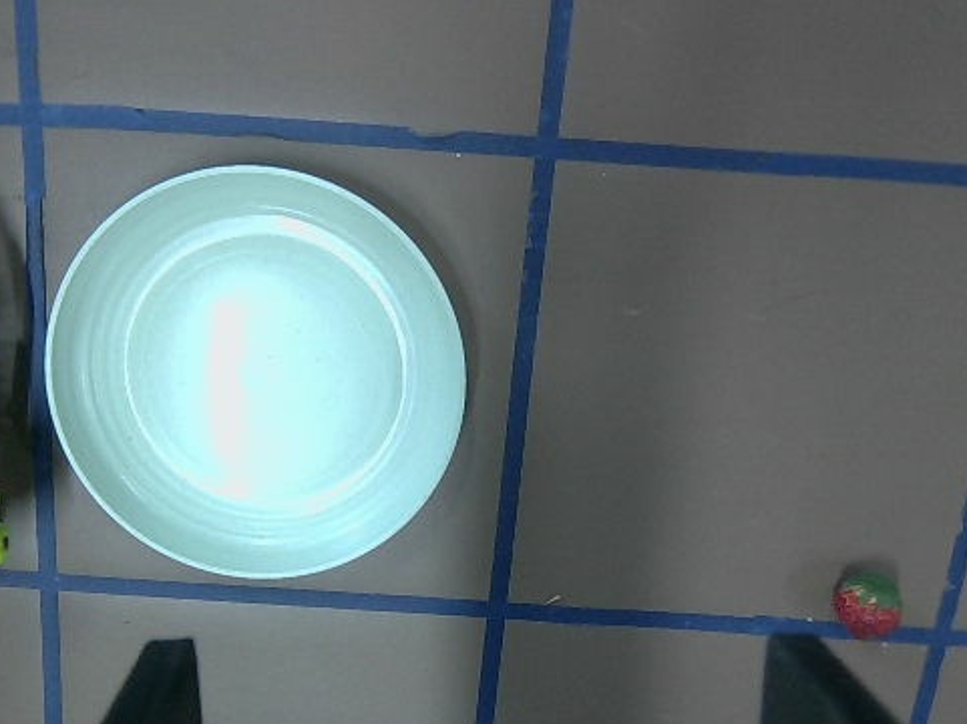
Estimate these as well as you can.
Query: Is the pixel column number of the strawberry at pixel [867, 600] lower than that of the image's centre column?
a: no b: yes
Result: a: no
Query: To slide the plate at pixel [256, 379] away from the centre of the photo, which side of it should I push, left or right?
a: right b: left
Result: a: right
Query: Suppose the lens faces north horizontally: is the strawberry at pixel [867, 600] more to the east or west of the image centre?
a: west b: east
Result: b: east
